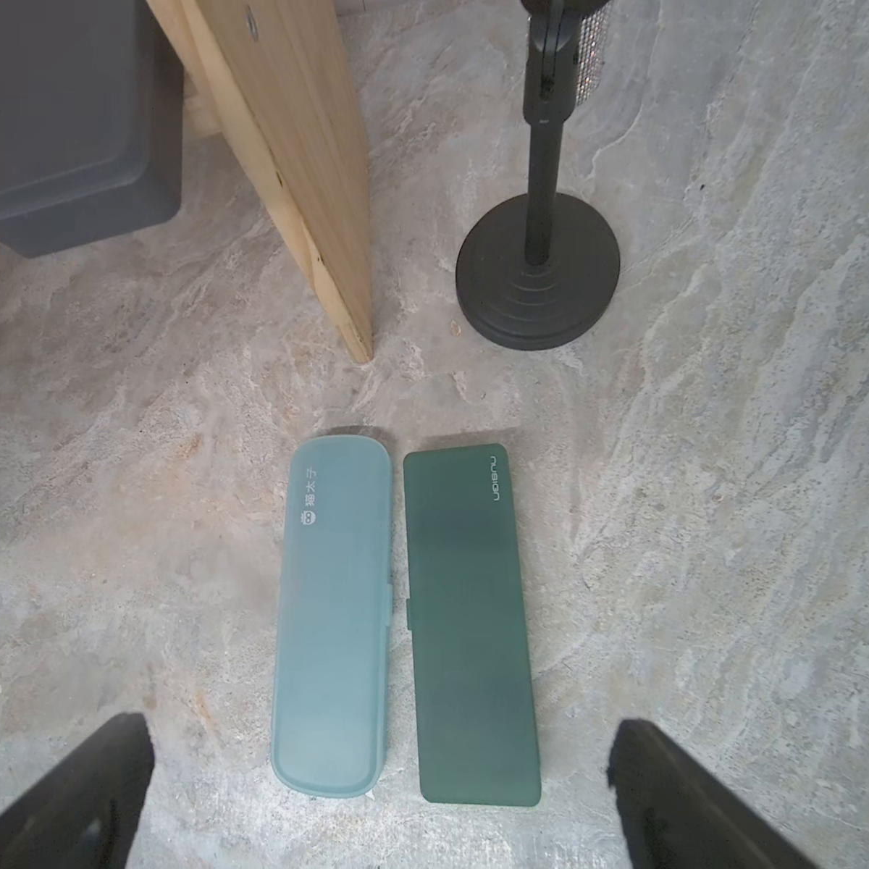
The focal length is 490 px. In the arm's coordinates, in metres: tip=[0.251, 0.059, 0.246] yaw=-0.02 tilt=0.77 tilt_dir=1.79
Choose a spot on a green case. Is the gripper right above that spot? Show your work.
Green case: pixel (473, 692)
Where the gripper would land: (459, 651)
Gap right in the picture ≈ 0.007 m
Gap up in the picture ≈ -0.022 m
Picture right, in the arm's axes = (cos(yaw), sin(yaw)) = (cos(-0.02), sin(-0.02)) = (1.000, -0.020)
Picture up, in the arm's axes = (-sin(yaw), cos(yaw)) = (0.020, 1.000)
Move = gap right × picture right + gap up × picture up = 0.007 × (1.000, -0.020) + (-0.022) × (0.020, 1.000) = (0.007, -0.022) m
Goal = tip + move = (0.251, 0.059) + (0.007, -0.022) = (0.258, 0.037) m
Length of the move = √(0.007² + (-0.022)²) = 0.023 m
Lined up (within 0.02 m)? 0.023 ≥ 0.02, so no
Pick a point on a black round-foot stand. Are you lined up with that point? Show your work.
Black round-foot stand: pixel (531, 305)
Where the gripper would land: (459, 651)
Gap right in the picture ≈ 0.058 m
Gap up in the picture ≈ 0.214 m
Picture right, in the arm's axes = (cos(yaw), sin(yaw)) = (cos(-0.02), sin(-0.02)) = (1.000, -0.020)
Picture up, in the arm's axes = (-sin(yaw), cos(yaw)) = (0.020, 1.000)
Move = gap right × picture right + gap up × picture up = 0.058 × (1.000, -0.020) + 0.214 × (0.020, 1.000) = (0.062, 0.213) m
Goal = tip + move = (0.251, 0.059) + (0.062, 0.213) = (0.313, 0.272) m
Length of the move = √(0.062² + 0.213²) = 0.222 m
Lined up (within 0.02 m)? 0.222 ≥ 0.02, so no
